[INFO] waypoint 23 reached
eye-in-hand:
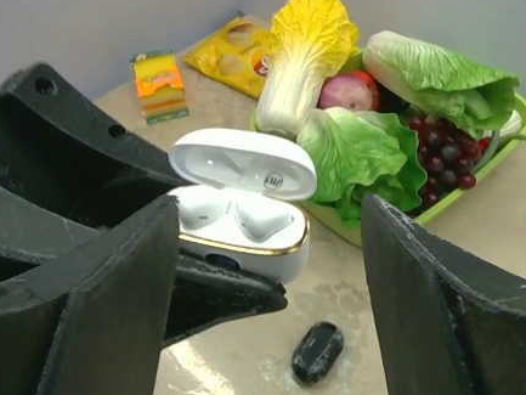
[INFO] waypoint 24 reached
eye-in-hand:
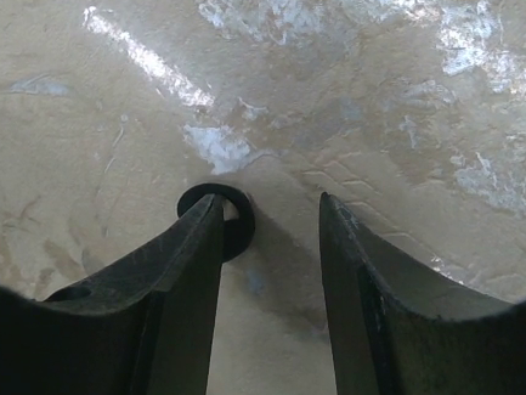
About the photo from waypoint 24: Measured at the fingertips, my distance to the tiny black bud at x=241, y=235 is 0.019 m.
